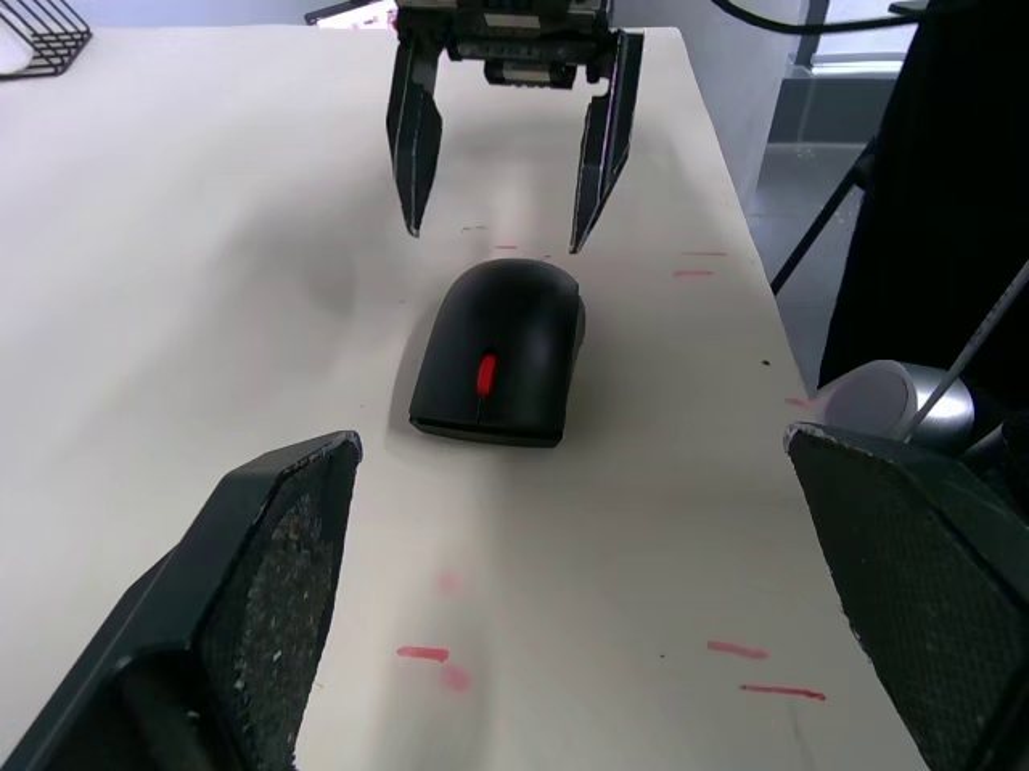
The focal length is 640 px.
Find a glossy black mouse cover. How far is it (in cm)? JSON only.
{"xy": [494, 378], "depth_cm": 23.4}
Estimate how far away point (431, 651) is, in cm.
18.3
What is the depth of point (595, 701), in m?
0.170
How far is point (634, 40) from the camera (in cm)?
22.0
